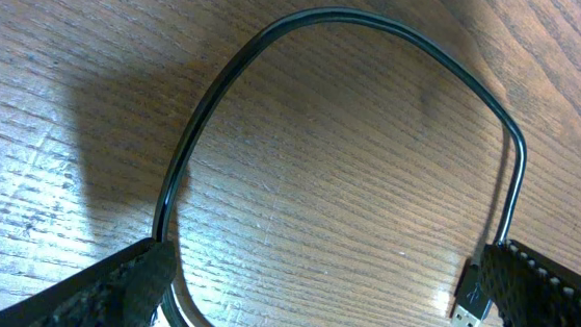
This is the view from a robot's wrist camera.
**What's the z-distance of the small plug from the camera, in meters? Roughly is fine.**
Roughly 0.16 m

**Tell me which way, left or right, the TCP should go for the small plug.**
Right

